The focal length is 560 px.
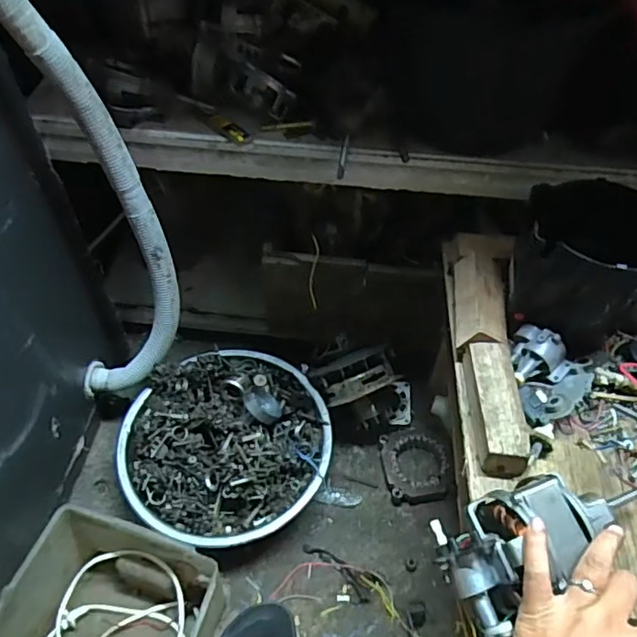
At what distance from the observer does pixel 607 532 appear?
15.68 inches

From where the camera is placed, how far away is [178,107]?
684 millimetres

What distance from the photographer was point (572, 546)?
40.1cm

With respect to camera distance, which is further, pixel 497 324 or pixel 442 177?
pixel 442 177

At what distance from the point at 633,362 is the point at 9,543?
2.611ft

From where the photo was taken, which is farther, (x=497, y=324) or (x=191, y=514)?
(x=191, y=514)

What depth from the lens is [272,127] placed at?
682 millimetres

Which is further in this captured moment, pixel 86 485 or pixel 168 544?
pixel 86 485

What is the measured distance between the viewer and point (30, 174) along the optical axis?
63.3cm

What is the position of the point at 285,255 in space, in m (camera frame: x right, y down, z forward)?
(-0.047, -0.090, 0.799)

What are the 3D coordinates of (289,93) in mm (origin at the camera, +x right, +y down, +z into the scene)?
(-34, -266, 658)

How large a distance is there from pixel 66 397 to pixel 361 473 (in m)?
0.45

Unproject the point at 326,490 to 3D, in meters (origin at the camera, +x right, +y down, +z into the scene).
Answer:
(0.012, 0.261, 0.843)

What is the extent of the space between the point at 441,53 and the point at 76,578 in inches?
31.05

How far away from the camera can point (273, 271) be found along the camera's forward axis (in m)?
0.84

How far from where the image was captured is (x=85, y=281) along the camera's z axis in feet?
2.62

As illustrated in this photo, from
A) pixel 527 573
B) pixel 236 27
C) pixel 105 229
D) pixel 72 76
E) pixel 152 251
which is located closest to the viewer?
pixel 527 573

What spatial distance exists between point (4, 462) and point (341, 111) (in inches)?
24.19

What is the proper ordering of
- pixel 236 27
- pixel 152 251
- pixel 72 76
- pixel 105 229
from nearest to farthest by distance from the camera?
1. pixel 72 76
2. pixel 236 27
3. pixel 152 251
4. pixel 105 229

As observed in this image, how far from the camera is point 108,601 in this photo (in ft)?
2.42

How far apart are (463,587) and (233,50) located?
1.938 ft

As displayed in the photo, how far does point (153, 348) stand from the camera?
810 mm

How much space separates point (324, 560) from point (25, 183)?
61.9 centimetres
